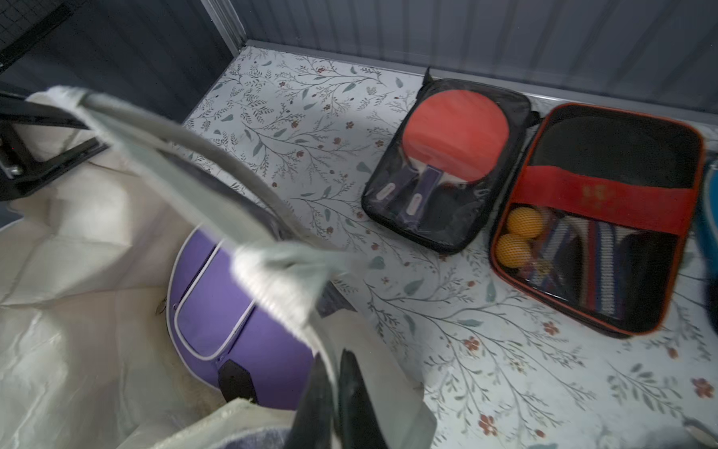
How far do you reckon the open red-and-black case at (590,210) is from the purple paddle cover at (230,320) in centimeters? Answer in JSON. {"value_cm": 42.1}
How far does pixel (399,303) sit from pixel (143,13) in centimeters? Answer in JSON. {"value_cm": 73.5}
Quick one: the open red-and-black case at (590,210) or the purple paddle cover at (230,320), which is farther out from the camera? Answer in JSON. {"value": "open red-and-black case"}
